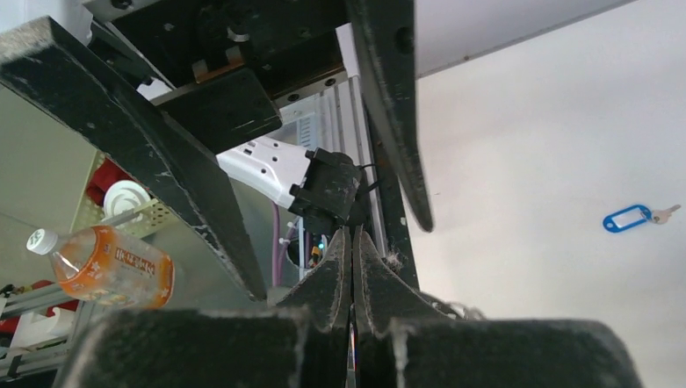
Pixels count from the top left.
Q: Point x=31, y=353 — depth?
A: 26.2 in
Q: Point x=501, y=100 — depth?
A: 21.9 in
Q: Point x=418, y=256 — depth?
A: 19.3 in
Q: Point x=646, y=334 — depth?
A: 14.0 in
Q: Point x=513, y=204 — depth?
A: 18.5 in
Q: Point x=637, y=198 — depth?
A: 16.4 in
